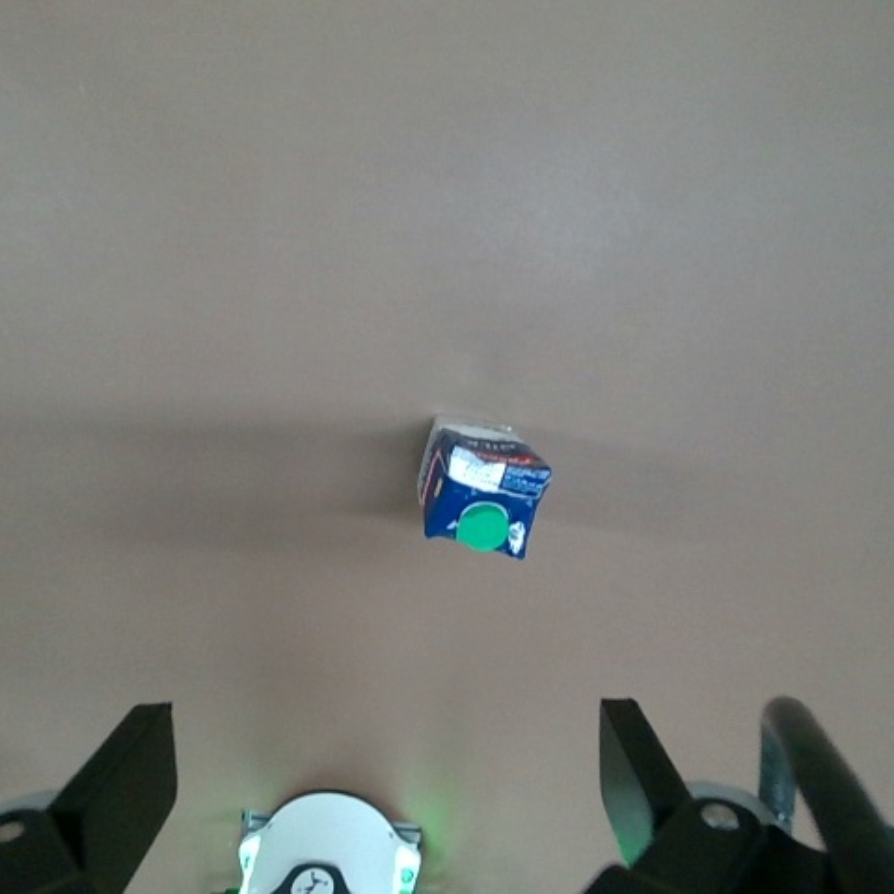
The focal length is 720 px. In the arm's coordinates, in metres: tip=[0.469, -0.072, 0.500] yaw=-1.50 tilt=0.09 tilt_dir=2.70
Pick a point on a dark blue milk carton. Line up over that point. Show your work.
Dark blue milk carton: pixel (481, 479)
Where the gripper would land: (441, 408)
Offset right in the image ≈ 0.031 m
Offset up in the image ≈ -0.017 m
Image right, in the arm's axes = (cos(yaw), sin(yaw)) = (cos(-1.50), sin(-1.50)) = (0.071, -0.997)
Image up, in the arm's axes = (-sin(yaw), cos(yaw)) = (0.997, 0.071)
Move = offset right · image right + offset up · image up = 0.031 · (0.071, -0.997) + (-0.017) · (0.997, 0.071) = (-0.015, -0.032) m
Goal = tip + move = (0.469, -0.072) + (-0.015, -0.032) = (0.454, -0.104) m
Distance to move = √((-0.015)² + (-0.032)²) = 0.035 m
Already lined up (within 0.02 m)? 0.035 ≥ 0.02, so no
